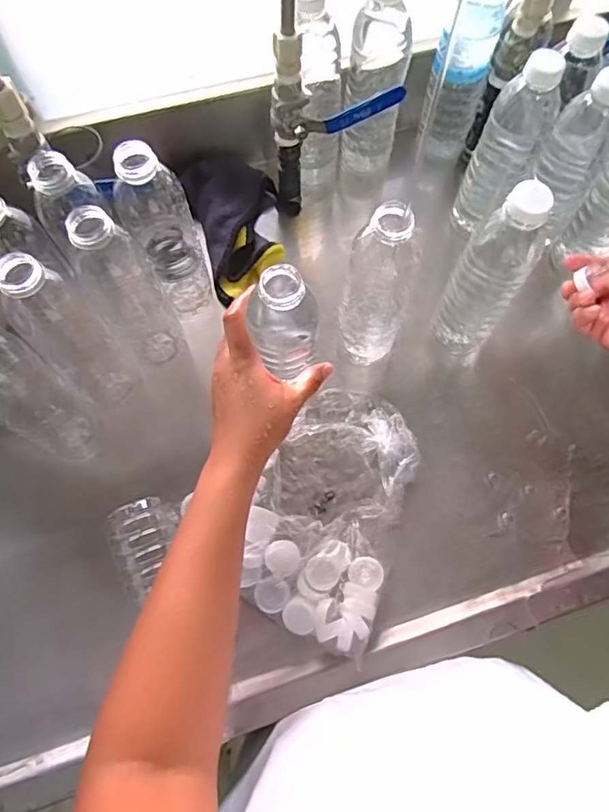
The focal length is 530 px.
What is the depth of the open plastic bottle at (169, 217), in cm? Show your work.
Edges: (121, 142), (204, 308)
Actual size ≈ 17.4 cm
Size in pixels = sqrt((204 - 121)^2 + (308 - 142)^2) = 186 px
Depth = focal length * actual size / size in pixels = 530 * 17.4 / 186 = 49.6 cm
